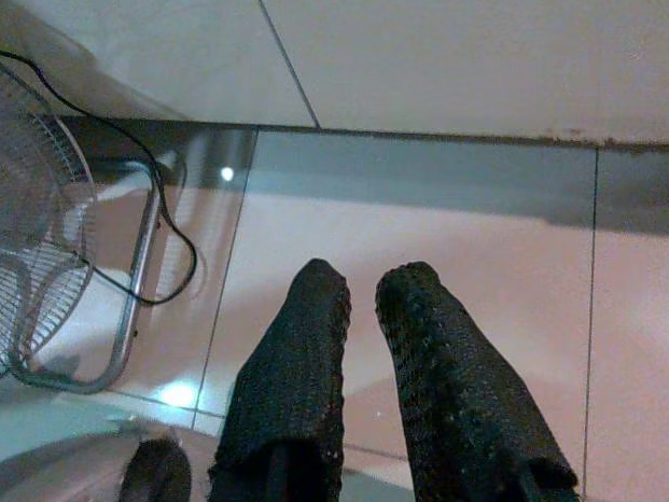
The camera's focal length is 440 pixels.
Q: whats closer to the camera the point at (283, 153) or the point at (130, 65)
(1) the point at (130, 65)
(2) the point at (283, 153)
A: (1) the point at (130, 65)
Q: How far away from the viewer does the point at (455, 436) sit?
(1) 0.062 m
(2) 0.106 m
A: (1) 0.062 m
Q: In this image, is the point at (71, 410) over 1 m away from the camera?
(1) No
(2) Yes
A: (1) No
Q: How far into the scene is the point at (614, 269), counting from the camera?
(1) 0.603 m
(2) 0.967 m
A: (1) 0.603 m
